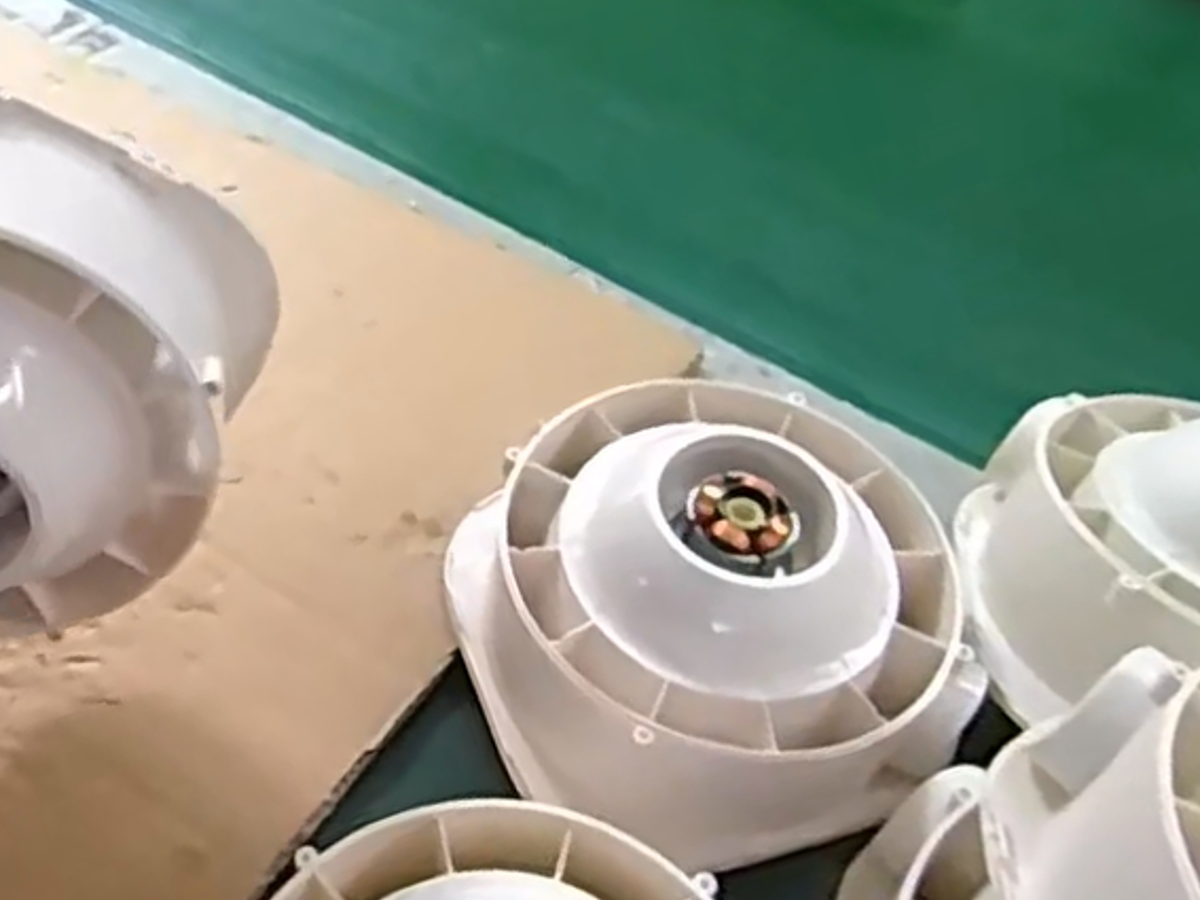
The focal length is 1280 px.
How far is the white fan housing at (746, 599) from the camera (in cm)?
37.1
